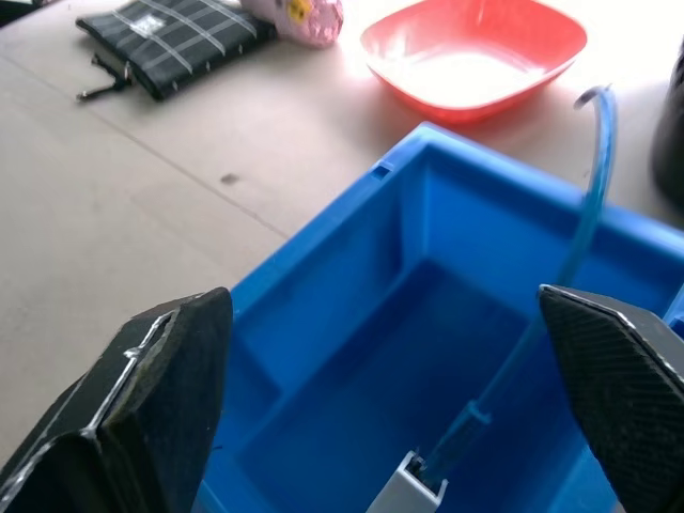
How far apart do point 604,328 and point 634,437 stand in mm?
18

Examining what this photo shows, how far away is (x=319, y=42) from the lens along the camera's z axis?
1.365 ft

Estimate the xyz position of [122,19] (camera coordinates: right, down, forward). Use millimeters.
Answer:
(-236, -260, 457)

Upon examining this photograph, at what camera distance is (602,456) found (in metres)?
0.074

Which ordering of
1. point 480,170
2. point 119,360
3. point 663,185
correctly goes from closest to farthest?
point 119,360 → point 480,170 → point 663,185

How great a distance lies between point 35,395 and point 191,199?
0.512ft

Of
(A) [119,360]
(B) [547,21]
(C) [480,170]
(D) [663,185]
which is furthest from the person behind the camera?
(B) [547,21]

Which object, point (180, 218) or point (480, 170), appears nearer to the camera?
point (480, 170)

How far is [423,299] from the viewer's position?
0.231 m

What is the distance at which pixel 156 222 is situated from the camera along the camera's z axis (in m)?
0.302

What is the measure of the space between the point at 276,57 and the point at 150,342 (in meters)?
0.419

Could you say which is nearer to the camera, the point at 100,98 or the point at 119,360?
the point at 119,360

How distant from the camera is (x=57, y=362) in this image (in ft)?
0.788

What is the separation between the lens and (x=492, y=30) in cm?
37.7

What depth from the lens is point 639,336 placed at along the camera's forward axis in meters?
0.067

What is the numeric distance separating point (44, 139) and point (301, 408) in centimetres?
36.3

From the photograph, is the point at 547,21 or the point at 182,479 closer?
the point at 182,479

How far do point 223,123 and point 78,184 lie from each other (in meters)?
0.129

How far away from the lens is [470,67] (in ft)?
1.213

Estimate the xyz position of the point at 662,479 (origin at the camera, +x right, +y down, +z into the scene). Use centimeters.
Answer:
(4.8, 3.3, 6.2)

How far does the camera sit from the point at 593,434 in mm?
77

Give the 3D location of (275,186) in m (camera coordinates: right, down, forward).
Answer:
(-0.045, -0.051, 0.307)

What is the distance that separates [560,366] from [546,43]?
1.137ft
